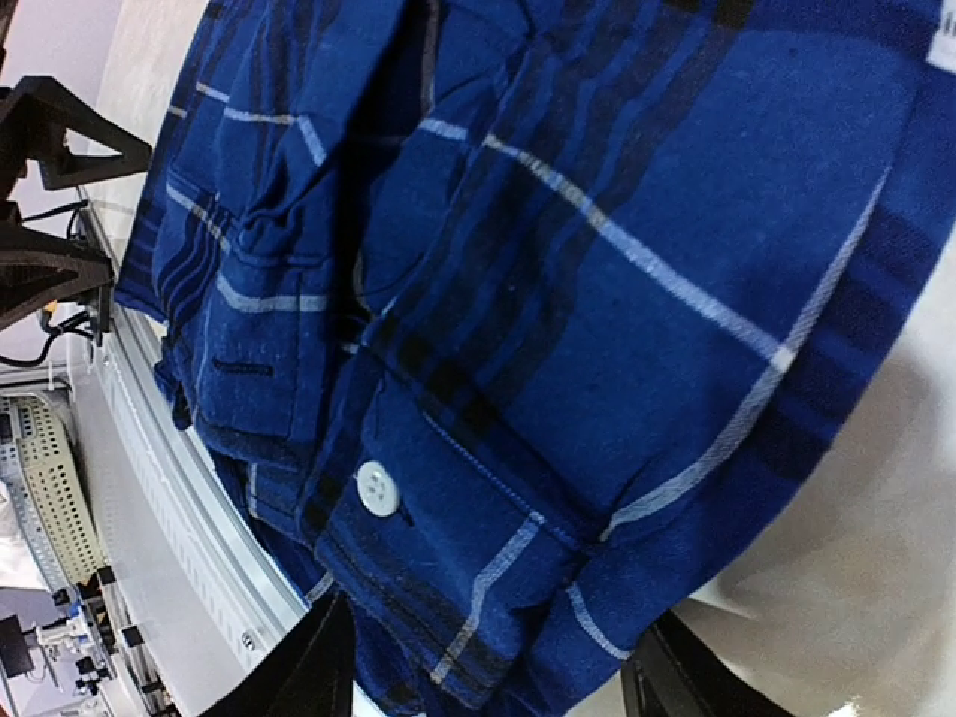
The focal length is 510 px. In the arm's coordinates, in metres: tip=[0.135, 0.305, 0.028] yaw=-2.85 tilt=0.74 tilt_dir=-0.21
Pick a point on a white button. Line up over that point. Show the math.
White button: at (380, 493)
Where the gripper would land: (486, 619)
Gap right in the picture ~ -0.024 m
Gap up in the picture ~ 0.023 m
Picture right, in the arm's axes = (cos(yaw), sin(yaw)) = (cos(-2.85), sin(-2.85)) = (-0.958, -0.287)
Picture up, in the arm's axes = (-sin(yaw), cos(yaw)) = (0.287, -0.958)
Move = gap right * picture right + gap up * picture up = -0.024 * (-0.958, -0.287) + 0.023 * (0.287, -0.958) = (0.030, -0.015) m
Target = tip + move = (0.135, 0.305) + (0.030, -0.015) = (0.165, 0.290) m
Length of the move = sqrt(0.030**2 + (-0.015)**2) = 0.034 m
Lined up before moving (within 0.02 m)? 0.034 >= 0.02, so no
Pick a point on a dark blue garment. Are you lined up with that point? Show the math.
Dark blue garment: at (575, 262)
Where the gripper would land: (486, 619)
Gap right in the picture ~ 0.015 m
Gap up in the picture ~ 0.068 m
Picture right, in the arm's axes = (cos(yaw), sin(yaw)) = (cos(-2.85), sin(-2.85)) = (-0.958, -0.287)
Picture up, in the arm's axes = (-sin(yaw), cos(yaw)) = (0.287, -0.958)
Move = gap right * picture right + gap up * picture up = 0.015 * (-0.958, -0.287) + 0.068 * (0.287, -0.958) = (0.005, -0.069) m
Target = tip + move = (0.135, 0.305) + (0.005, -0.069) = (0.140, 0.236) m
Length of the move = sqrt(0.005**2 + (-0.069)**2) = 0.069 m
Lined up (within 0.02 m)? 0.069 >= 0.02, so no
